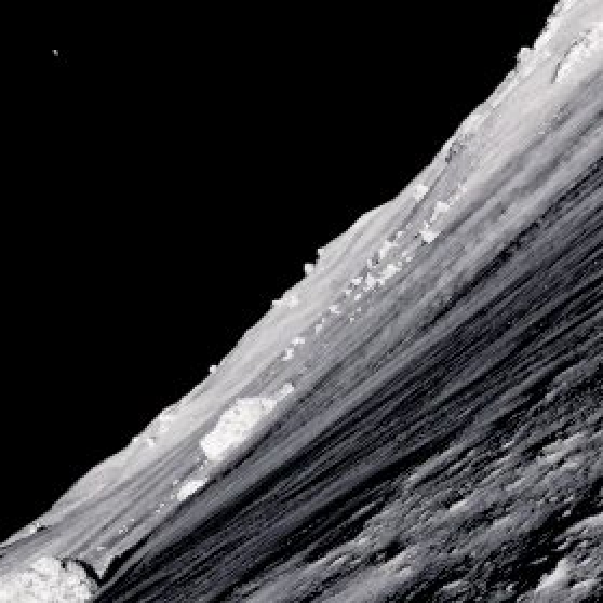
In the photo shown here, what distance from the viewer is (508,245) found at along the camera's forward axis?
102 ft

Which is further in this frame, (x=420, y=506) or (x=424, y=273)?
(x=424, y=273)

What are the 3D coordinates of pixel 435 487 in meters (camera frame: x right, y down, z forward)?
(0.65, 0.92, 3.31)

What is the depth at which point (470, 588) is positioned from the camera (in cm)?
201

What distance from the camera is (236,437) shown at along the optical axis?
50654mm

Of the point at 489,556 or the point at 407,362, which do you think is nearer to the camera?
the point at 489,556

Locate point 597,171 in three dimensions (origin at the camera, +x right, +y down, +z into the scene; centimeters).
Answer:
(1204, -494, 3120)

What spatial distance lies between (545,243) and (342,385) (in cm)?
1124

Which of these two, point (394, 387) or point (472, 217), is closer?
point (394, 387)

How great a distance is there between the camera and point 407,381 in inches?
508

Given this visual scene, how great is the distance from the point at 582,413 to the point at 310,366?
201 ft

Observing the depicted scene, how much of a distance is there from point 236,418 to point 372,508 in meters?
47.9

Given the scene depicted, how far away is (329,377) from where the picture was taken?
4080 centimetres

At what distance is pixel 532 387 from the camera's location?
4099 mm

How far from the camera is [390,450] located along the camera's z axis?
5.78m

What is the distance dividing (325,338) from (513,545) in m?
75.7

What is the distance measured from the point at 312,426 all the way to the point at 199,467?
3467 centimetres

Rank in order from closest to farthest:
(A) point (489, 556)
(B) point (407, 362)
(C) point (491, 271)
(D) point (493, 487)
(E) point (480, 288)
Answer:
(A) point (489, 556) → (D) point (493, 487) → (B) point (407, 362) → (E) point (480, 288) → (C) point (491, 271)

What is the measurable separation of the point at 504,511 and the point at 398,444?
3.41 metres

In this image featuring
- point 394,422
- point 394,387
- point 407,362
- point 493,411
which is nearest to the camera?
point 493,411

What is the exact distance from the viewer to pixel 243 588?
3.72 meters

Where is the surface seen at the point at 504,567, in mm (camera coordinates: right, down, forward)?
(607, 803, 2017)

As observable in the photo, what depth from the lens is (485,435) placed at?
3.69 meters
